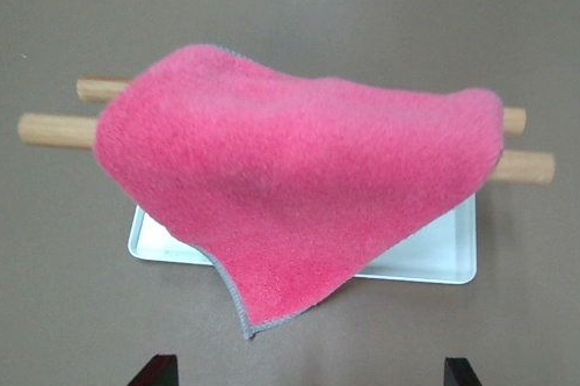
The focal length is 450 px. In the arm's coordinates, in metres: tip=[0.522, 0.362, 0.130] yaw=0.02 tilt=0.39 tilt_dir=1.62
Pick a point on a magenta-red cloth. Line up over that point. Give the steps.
Magenta-red cloth: pixel (289, 176)
Where the gripper would land: (329, 352)
Gap right in the image ≈ -0.010 m
Gap up in the image ≈ 0.076 m
Image right, in the arm's axes = (cos(yaw), sin(yaw)) = (cos(0.02), sin(0.02)) = (1.000, 0.020)
Image up, in the arm's axes = (-sin(yaw), cos(yaw)) = (-0.020, 1.000)
Move = gap right * image right + gap up * image up = -0.010 * (1.000, 0.020) + 0.076 * (-0.020, 1.000) = (-0.012, 0.076) m
Target = tip + move = (0.522, 0.362) + (-0.012, 0.076) = (0.510, 0.438) m
Length of the move = sqrt((-0.012)^2 + 0.076^2) = 0.077 m
Lined up already (within 0.02 m)? 0.077 >= 0.02, so no
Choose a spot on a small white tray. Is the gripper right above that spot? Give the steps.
Small white tray: pixel (439, 254)
Where the gripper would land: (329, 352)
Gap right in the image ≈ 0.075 m
Gap up in the image ≈ 0.063 m
Image right, in the arm's axes = (cos(yaw), sin(yaw)) = (cos(0.02), sin(0.02)) = (1.000, 0.020)
Image up, in the arm's axes = (-sin(yaw), cos(yaw)) = (-0.020, 1.000)
Move = gap right * image right + gap up * image up = 0.075 * (1.000, 0.020) + 0.063 * (-0.020, 1.000) = (0.074, 0.065) m
Target = tip + move = (0.522, 0.362) + (0.074, 0.065) = (0.596, 0.427) m
Length of the move = sqrt(0.074^2 + 0.065^2) = 0.098 m
Lined up (within 0.02 m)? 0.098 >= 0.02, so no
